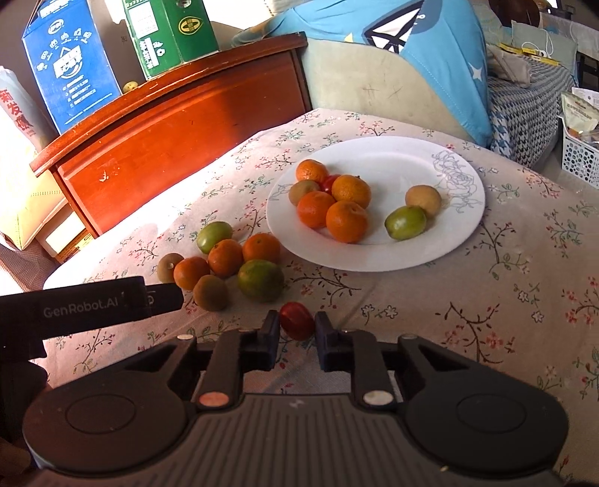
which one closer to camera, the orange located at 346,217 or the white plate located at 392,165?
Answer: The orange is the nearer one.
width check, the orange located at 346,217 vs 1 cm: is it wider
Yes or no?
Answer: yes
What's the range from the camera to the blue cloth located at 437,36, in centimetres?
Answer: I'd estimate 21.2 cm.
